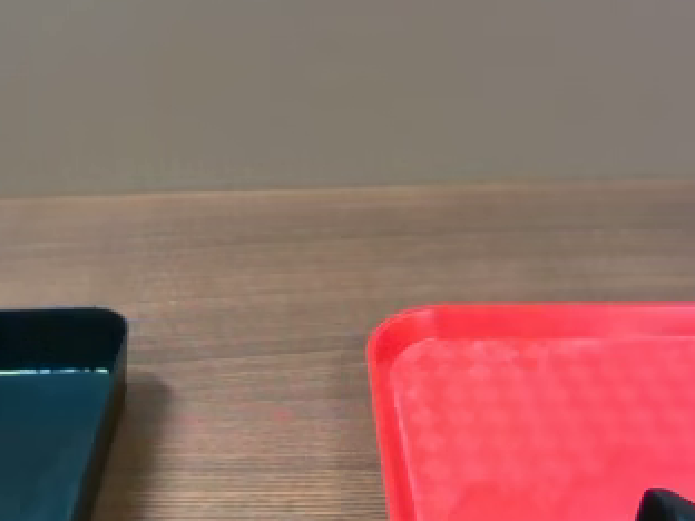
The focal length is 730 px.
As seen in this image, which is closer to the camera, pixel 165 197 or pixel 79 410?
pixel 79 410

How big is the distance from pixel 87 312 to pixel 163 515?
0.391 feet

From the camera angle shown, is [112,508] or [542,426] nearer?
[112,508]

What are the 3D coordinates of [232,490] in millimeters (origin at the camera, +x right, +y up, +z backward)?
(-52, -104, -320)

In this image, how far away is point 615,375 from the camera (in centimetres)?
39.7

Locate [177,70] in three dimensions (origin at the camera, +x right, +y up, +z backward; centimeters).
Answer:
(-13.6, 15.1, -56.4)

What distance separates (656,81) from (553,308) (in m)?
0.277

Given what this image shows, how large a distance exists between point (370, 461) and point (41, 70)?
0.413 m

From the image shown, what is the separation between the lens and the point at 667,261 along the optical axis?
51.4 centimetres

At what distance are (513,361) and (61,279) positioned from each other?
0.300m

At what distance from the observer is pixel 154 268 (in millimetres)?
496

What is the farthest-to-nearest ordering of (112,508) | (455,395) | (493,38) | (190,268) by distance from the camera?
(493,38) → (190,268) → (455,395) → (112,508)

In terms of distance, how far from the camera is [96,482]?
30.7cm

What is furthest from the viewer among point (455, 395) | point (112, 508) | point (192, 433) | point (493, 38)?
point (493, 38)

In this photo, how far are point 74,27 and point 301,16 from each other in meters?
0.175

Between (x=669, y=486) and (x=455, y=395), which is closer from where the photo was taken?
(x=669, y=486)

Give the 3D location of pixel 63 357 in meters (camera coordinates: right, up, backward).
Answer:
(-0.155, -0.053, -0.380)

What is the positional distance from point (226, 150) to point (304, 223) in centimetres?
10.2

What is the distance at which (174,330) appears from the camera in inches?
16.92

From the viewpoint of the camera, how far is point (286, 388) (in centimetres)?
38.5

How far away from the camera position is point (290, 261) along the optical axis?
0.508 meters

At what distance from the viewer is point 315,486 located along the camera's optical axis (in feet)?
1.062

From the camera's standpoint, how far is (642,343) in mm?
424
